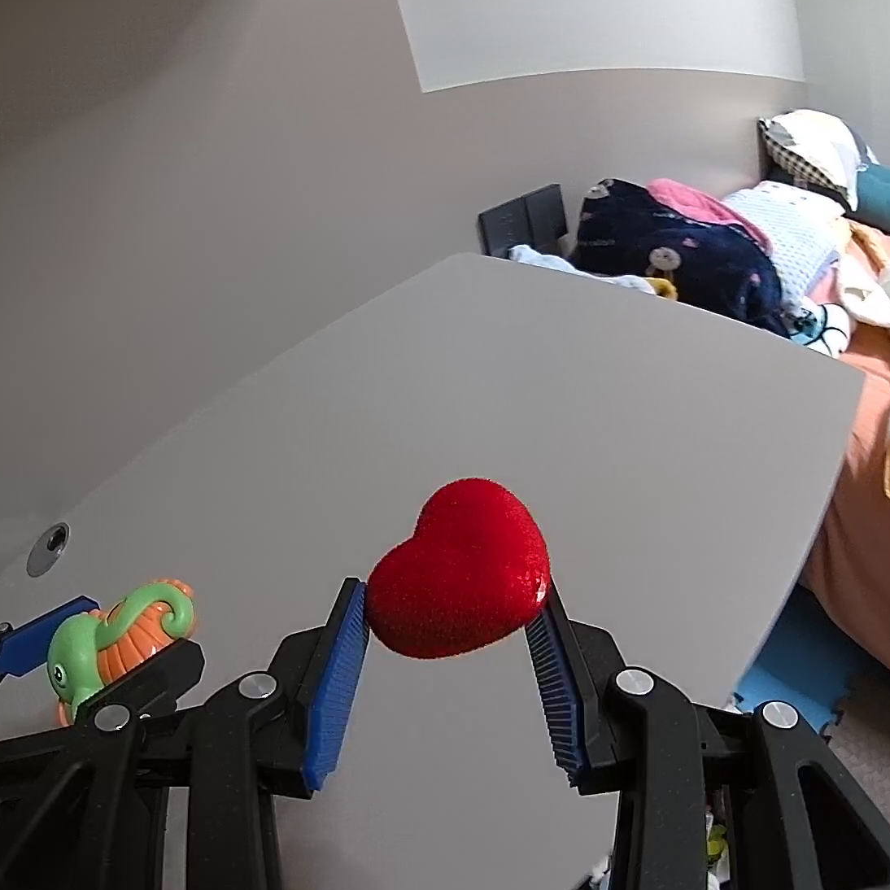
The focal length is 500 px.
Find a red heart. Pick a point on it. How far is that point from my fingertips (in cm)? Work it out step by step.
Where the fingertips would meet: at (451, 602), depth: about 12.9 cm
Red heart: at (466, 580), depth: about 10.9 cm
Forward = object depth - fingertip depth = 10.9 - 12.9 = -2.0 cm
Right of the fingertips: about 0.3 cm
Down from the fingertips: about -1.1 cm
Total distance = sqrt(forward^2 + right^2 + down^2) = sqrt((-2.0)^2 + 0.3^2 + (-1.1)^2) = 2.3 cm
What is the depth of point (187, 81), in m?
0.30
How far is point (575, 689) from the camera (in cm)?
7.8
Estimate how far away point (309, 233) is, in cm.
46.3
